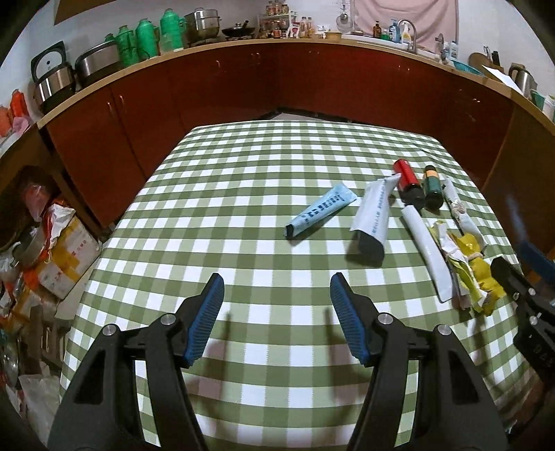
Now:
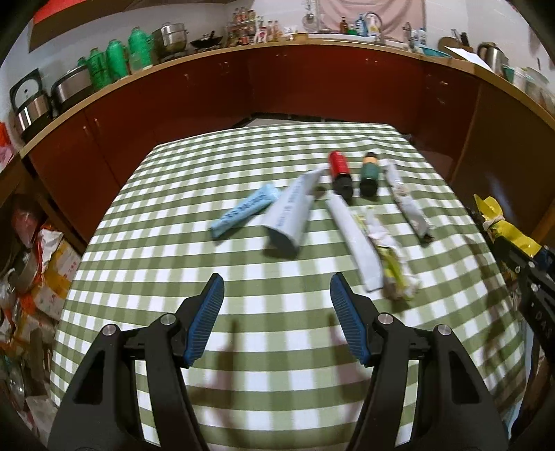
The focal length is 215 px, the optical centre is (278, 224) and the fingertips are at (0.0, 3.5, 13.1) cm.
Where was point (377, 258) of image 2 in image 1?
[448, 270]
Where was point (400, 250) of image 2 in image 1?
[468, 264]
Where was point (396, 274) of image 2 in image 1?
[471, 287]
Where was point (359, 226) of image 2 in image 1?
[434, 238]
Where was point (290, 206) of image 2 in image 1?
[379, 212]
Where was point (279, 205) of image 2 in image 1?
[367, 208]
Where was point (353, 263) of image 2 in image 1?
[429, 274]
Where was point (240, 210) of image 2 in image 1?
[320, 209]
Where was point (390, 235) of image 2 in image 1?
[459, 250]
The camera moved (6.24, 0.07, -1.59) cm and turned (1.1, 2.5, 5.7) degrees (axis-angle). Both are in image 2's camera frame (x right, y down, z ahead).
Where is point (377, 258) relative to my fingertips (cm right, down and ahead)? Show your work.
Match in image 1: (448, 270)
Lens distortion: too large to triangulate
Estimated depth ≈ 15.5 cm
Right of the camera ≈ 7.9 cm
Down from the camera ≈ 2.7 cm
Offset = (right, down, depth) − fingertips = (7.9, 2.7, 15.5) − (0.0, 3.5, 13.1) = (7.9, -0.8, 2.4) cm
Between the fingers? no
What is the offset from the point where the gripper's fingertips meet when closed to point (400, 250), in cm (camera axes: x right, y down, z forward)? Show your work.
Match in image 1: (468, 264)
Lens distortion: too large to triangulate
Estimated depth ≈ 14.4 cm
Right of the camera ≈ 9.4 cm
Down from the camera ≈ 2.0 cm
Offset = (right, down, depth) − fingertips = (9.4, 2.0, 14.4) − (0.0, 3.5, 13.1) = (9.4, -1.5, 1.3) cm
Between the fingers? no
